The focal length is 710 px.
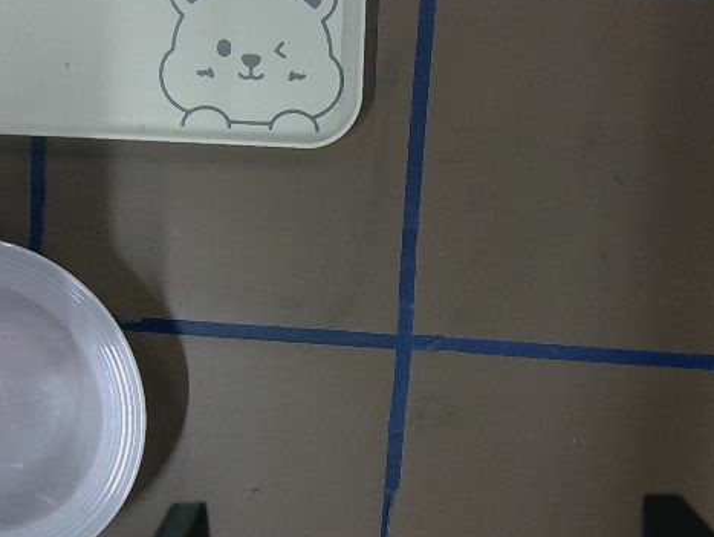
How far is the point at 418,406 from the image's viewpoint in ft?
1.55

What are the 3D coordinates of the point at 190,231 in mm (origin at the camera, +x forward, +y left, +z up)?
(463, 108, 24)

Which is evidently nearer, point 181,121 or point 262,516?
point 181,121

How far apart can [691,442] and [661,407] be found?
0.03 metres

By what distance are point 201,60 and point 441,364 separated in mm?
248

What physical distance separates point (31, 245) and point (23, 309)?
0.143 feet

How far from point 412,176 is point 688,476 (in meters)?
0.27

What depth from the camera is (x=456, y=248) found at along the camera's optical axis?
0.46 meters

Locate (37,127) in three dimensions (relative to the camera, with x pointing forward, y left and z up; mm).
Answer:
(454, 203, 90)

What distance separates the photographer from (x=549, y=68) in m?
0.44

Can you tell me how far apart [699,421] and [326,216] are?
281 millimetres

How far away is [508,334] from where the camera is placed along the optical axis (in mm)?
465

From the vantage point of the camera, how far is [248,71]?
445 millimetres

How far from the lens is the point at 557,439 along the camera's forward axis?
0.47 metres

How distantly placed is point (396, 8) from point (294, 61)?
72mm

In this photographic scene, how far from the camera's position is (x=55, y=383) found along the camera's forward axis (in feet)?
1.55

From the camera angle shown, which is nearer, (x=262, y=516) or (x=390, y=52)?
(x=390, y=52)

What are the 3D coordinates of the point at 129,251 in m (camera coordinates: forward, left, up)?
(0.466, 0.148, 0.011)

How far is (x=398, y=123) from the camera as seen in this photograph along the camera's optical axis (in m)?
0.45

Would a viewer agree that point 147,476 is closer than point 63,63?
No

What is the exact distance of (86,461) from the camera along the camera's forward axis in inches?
18.36
